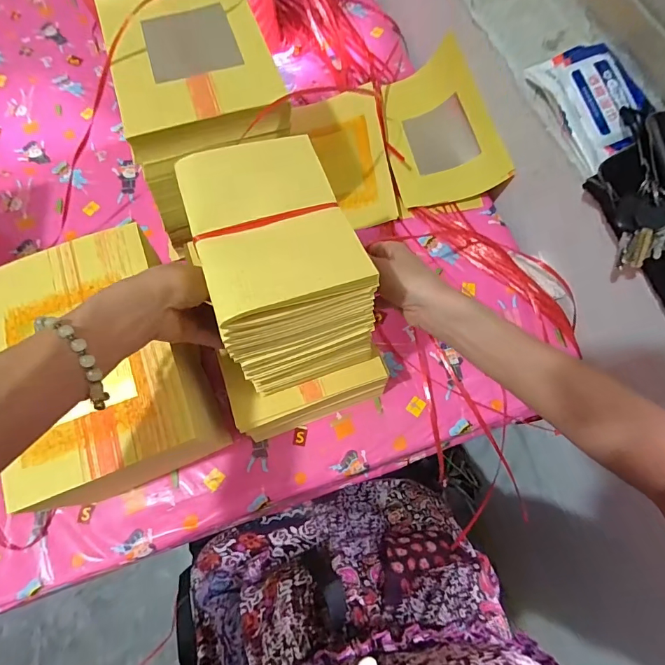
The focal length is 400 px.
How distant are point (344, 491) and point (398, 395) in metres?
0.21

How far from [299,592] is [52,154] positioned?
69.9 cm

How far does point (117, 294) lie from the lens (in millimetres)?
276

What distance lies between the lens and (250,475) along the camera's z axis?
1.488ft

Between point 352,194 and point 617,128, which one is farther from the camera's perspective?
point 352,194

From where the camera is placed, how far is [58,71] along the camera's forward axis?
65.6 centimetres

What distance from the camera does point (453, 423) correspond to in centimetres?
47.3

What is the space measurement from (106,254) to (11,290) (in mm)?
92

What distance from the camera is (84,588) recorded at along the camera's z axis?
105.3 centimetres

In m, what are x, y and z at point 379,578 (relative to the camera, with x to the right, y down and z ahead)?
(0.051, 0.267, 0.433)

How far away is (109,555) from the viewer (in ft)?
1.40

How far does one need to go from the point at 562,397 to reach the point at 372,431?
219mm

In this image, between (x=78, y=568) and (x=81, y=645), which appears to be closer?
(x=78, y=568)

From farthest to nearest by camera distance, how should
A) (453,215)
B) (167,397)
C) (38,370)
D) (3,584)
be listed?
(453,215)
(3,584)
(167,397)
(38,370)

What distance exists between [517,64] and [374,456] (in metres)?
0.50

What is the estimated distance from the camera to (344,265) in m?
0.29

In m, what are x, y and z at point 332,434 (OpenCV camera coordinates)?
(0.000, 0.120, 0.470)

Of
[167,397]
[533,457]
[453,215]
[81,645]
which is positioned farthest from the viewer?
[81,645]

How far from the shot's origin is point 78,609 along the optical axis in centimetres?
103.0

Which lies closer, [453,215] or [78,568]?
[78,568]

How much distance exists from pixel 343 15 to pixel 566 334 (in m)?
0.64

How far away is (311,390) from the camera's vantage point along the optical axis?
0.41 meters

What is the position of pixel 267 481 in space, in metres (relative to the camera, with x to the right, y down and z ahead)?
(-0.073, 0.168, 0.450)
